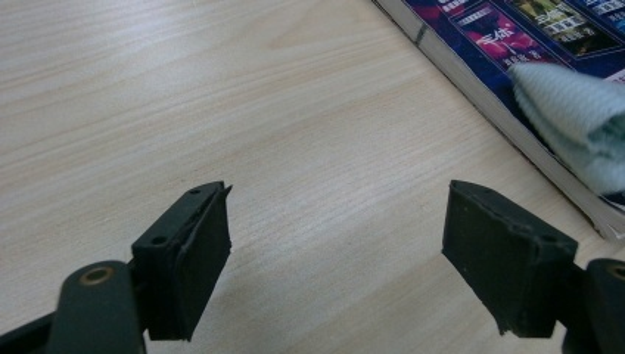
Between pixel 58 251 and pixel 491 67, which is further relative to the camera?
pixel 491 67

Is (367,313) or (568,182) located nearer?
(367,313)

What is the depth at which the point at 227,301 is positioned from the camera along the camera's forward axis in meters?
0.11

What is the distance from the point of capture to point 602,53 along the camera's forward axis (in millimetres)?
180

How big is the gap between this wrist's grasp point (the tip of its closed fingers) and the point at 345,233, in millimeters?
22

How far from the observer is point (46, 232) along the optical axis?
11.9cm

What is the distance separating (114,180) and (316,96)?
0.323 ft

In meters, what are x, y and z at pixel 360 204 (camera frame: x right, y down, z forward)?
(0.020, 0.011, 0.136)

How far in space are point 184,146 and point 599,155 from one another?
0.553 ft

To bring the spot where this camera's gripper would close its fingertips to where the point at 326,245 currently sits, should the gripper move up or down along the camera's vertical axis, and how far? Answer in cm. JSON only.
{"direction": "down", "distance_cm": 1.9}

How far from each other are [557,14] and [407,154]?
14.7cm

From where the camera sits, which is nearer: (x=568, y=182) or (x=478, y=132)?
(x=568, y=182)

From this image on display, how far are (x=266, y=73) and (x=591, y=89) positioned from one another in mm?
140

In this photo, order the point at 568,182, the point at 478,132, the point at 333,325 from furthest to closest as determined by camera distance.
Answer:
the point at 478,132 → the point at 568,182 → the point at 333,325

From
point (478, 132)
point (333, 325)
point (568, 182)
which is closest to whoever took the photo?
point (333, 325)

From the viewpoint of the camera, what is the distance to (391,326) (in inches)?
4.48

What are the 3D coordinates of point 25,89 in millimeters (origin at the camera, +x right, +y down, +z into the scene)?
(-135, -41, 149)

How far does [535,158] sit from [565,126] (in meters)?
0.02

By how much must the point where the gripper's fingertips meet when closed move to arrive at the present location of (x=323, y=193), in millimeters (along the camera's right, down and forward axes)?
(-5, 0, 23)

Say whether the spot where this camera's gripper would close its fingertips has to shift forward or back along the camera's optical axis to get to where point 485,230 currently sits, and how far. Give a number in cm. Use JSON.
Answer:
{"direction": "back", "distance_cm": 4.0}

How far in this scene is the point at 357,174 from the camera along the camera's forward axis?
142 millimetres

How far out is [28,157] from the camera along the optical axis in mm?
133

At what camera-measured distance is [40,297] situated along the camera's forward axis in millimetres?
109

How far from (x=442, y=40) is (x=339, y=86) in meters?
0.06

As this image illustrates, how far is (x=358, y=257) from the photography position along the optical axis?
0.409 ft

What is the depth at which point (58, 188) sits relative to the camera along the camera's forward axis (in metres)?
0.13

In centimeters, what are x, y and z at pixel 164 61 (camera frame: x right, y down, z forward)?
(-7.7, -6.0, 16.5)
